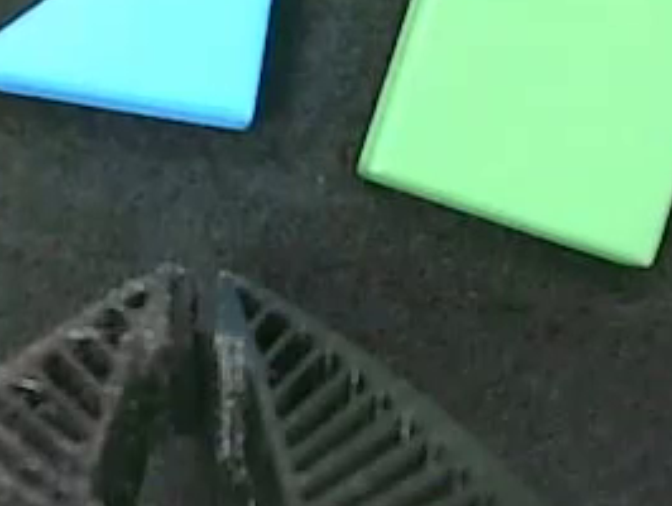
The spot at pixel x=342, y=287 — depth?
Approximately 136 mm.

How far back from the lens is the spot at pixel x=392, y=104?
Somewhere near 130 mm.

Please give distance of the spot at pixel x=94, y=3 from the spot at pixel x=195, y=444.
About 52 mm apart.

